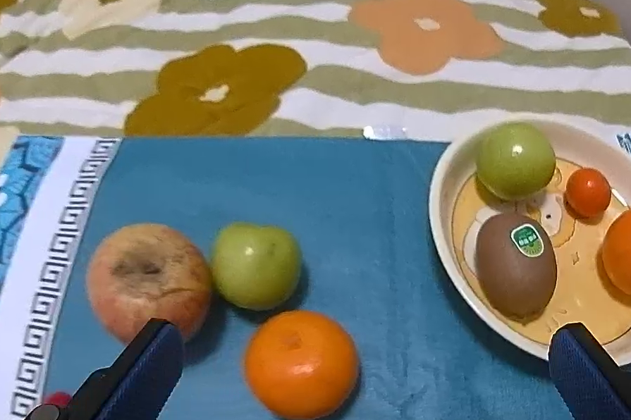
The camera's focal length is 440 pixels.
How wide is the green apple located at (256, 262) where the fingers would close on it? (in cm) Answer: 5.0cm
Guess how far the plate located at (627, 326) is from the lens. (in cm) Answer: 24.7cm
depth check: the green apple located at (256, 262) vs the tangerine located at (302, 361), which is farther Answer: The green apple
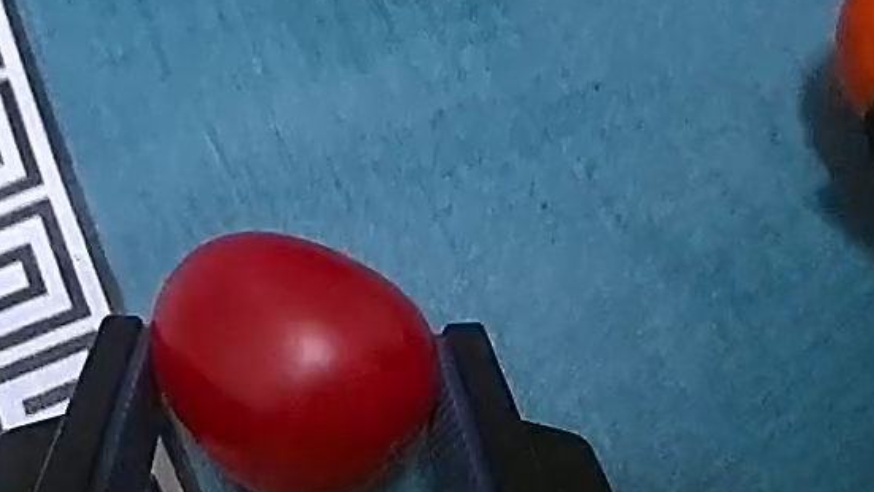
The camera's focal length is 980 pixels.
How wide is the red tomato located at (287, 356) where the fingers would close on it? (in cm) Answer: 3.7cm
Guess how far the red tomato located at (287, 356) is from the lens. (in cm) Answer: 11.3cm
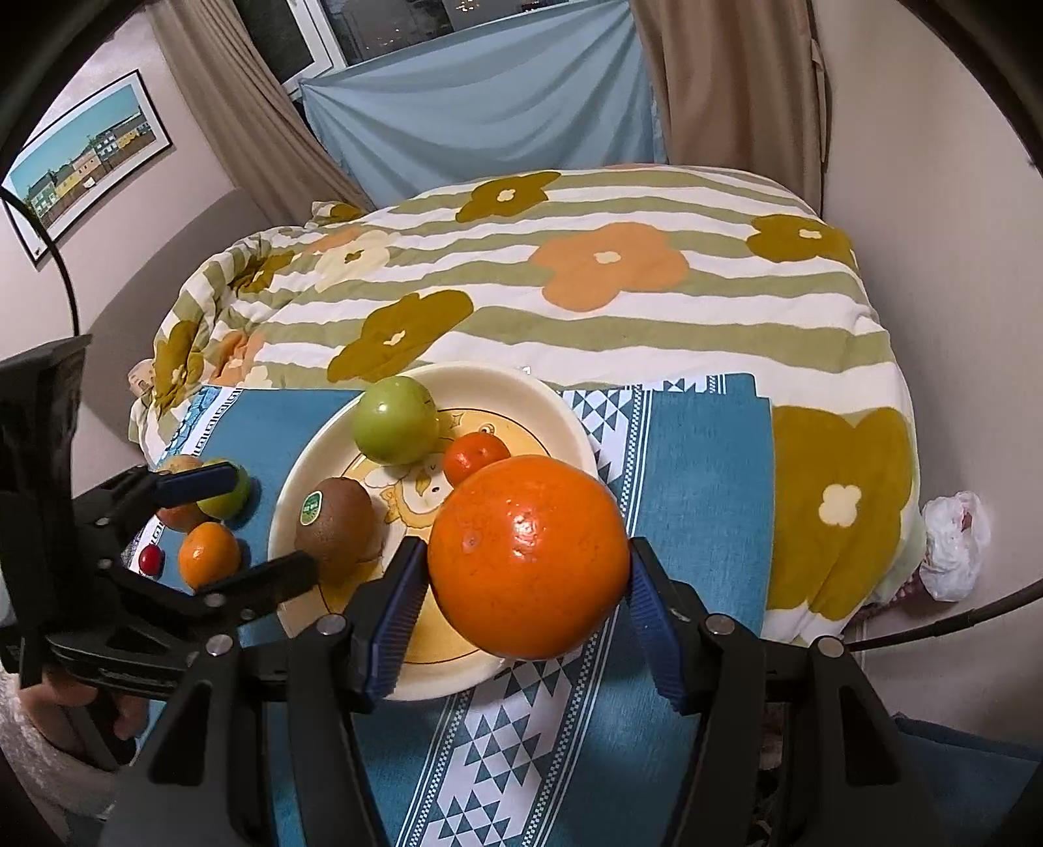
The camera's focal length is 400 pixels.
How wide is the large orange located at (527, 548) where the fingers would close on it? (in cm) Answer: 5.4cm
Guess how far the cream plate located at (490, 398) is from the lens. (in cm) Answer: 24.9cm
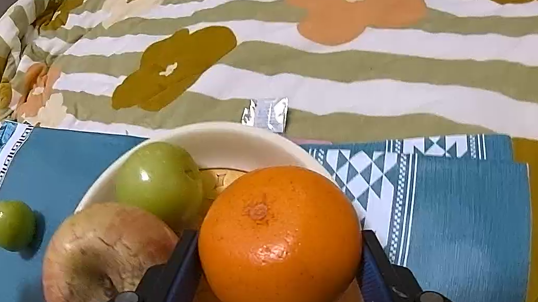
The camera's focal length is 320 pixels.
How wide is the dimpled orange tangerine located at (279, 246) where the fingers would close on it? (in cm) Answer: 5.4cm
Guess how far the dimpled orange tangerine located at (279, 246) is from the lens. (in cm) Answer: 9.0cm
